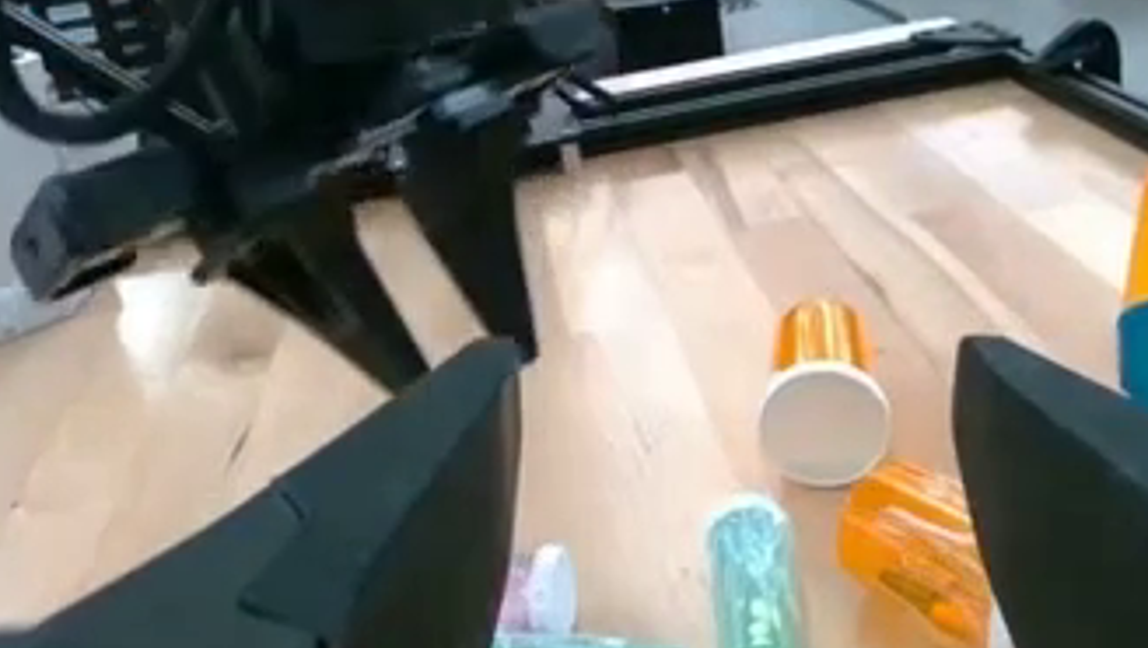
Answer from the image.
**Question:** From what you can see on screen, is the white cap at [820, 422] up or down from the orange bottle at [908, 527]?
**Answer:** up

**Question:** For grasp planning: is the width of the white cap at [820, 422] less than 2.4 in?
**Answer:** yes

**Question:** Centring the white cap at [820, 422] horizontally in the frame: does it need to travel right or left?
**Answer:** left

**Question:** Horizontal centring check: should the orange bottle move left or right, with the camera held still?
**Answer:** left

